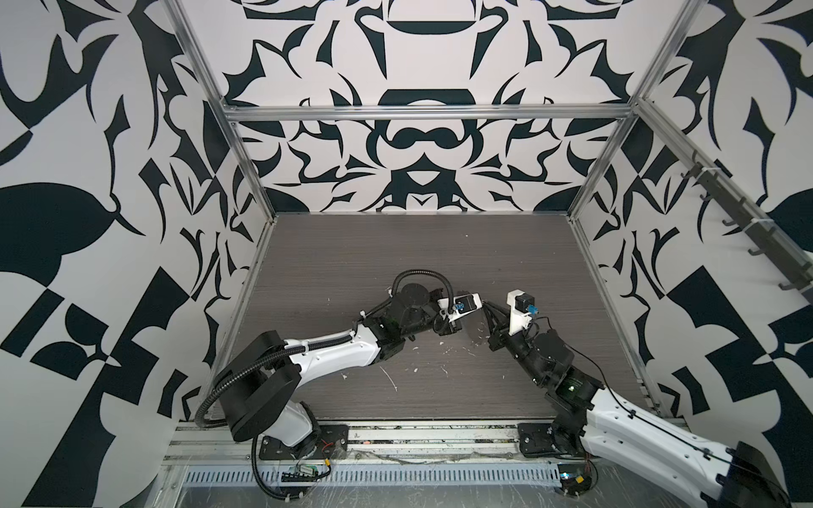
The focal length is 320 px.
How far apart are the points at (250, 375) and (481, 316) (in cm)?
50.8
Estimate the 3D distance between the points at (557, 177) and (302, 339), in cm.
105.8
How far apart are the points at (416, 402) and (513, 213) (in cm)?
81.8
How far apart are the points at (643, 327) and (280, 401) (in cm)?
97.7
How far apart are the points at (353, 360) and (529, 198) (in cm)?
97.1
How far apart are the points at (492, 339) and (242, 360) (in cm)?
49.3
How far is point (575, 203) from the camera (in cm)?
123.9
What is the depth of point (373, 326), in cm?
62.7
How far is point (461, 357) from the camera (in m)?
0.894
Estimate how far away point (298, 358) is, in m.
0.466
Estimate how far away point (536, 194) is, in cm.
122.7
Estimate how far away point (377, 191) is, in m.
1.212
